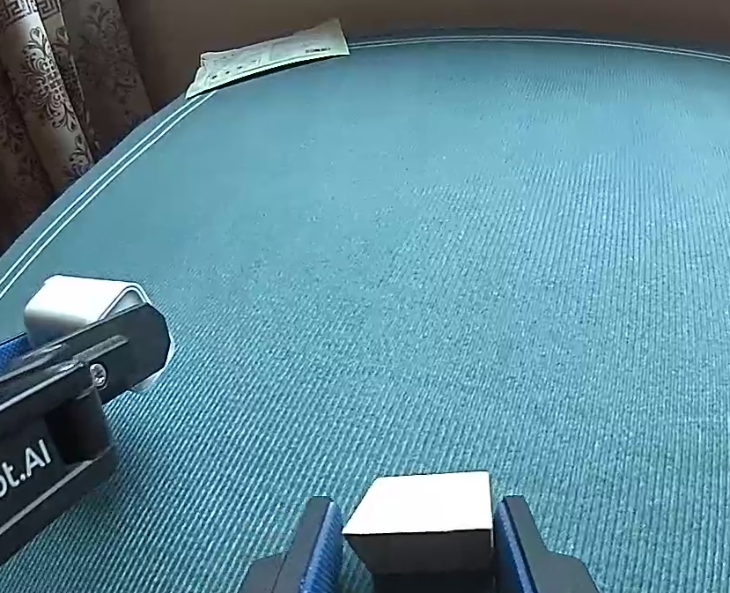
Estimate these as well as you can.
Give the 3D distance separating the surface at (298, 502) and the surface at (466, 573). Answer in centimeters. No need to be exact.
5

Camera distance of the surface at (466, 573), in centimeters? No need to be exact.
11

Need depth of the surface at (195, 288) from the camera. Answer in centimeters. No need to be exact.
22

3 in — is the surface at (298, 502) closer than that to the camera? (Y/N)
N

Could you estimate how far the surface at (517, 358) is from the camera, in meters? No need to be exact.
0.16

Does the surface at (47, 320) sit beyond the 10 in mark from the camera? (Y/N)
N

